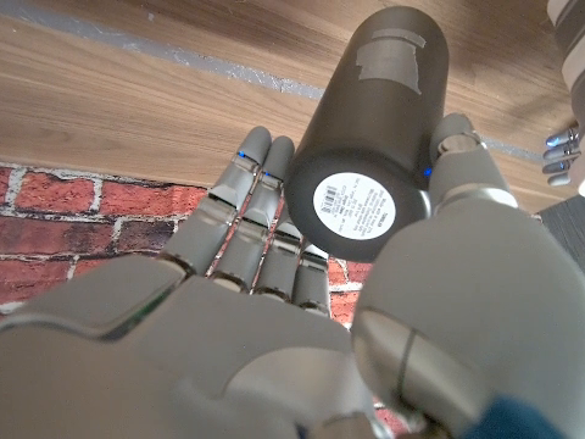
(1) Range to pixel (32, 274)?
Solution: 42.5 cm
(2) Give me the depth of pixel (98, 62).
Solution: 32.8 cm
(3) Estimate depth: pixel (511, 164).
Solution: 56.4 cm
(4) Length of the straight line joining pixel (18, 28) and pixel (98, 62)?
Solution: 6.3 cm
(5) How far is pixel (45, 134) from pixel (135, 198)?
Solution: 14.4 cm
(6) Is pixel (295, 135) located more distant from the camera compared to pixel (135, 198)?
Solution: no
